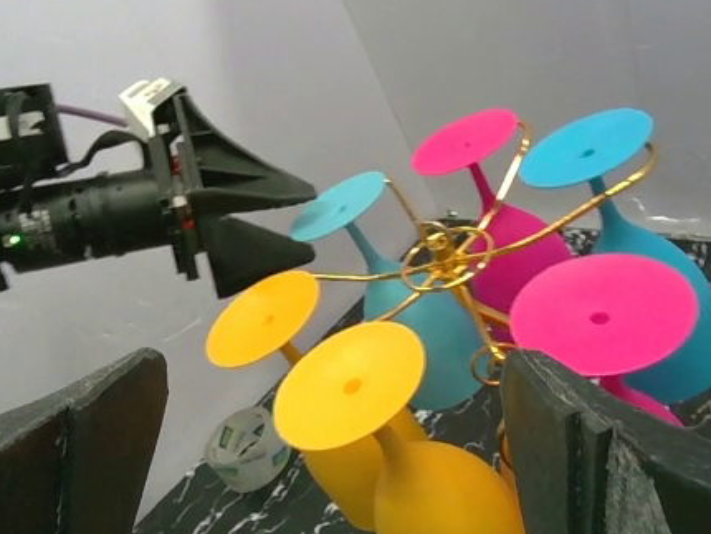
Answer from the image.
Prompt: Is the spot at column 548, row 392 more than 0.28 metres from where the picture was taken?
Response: No

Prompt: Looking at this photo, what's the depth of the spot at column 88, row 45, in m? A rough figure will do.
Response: 0.75 metres

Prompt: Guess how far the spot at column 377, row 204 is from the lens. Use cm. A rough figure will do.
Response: 105 centimetres

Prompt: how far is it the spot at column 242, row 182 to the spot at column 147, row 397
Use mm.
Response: 313 millimetres

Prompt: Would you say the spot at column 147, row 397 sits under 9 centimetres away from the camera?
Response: No

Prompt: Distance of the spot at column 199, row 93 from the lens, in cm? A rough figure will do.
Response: 84 centimetres

